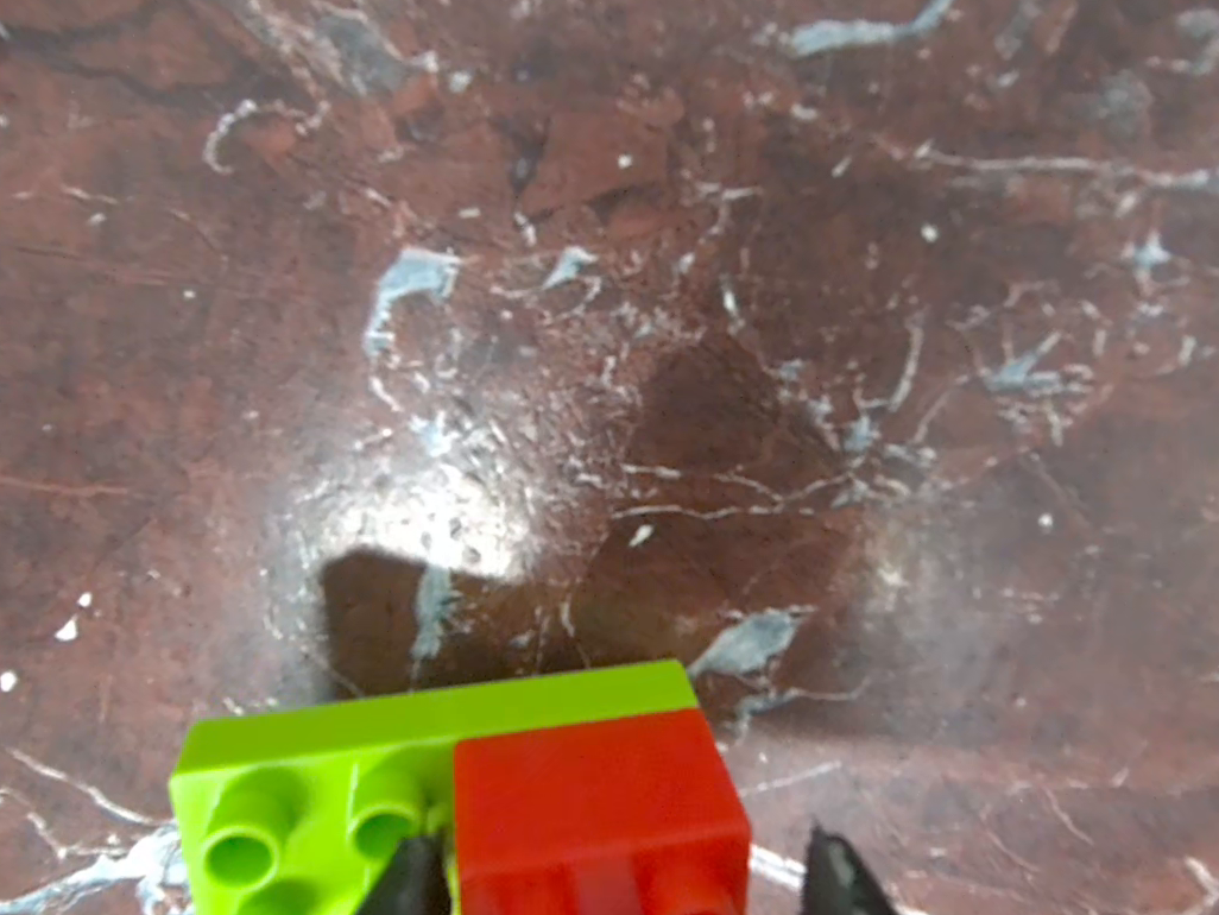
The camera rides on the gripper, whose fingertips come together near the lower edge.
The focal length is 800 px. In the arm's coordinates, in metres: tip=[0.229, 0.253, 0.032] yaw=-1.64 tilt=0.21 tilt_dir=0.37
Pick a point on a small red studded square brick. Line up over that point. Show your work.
Small red studded square brick: at (597, 781)
Where the gripper would land: (623, 875)
Offset right in the image ≈ -0.003 m
Offset up in the image ≈ 0.012 m
Image right, in the arm's axes = (cos(yaw), sin(yaw)) = (cos(-1.64), sin(-1.64)) = (-0.069, -0.998)
Image up, in the arm's axes = (-sin(yaw), cos(yaw)) = (0.998, -0.069)
Move = offset right × image right + offset up × image up = -0.003 × (-0.069, -0.998) + 0.012 × (0.998, -0.069) = (0.012, 0.002) m
Target = tip + move = (0.229, 0.253) + (0.012, 0.002) = (0.241, 0.255) m
Length of the move = √(0.012² + 0.002²) = 0.012 m
Lined up before moving (within 0.02 m)? 0.012 < 0.02, so yes
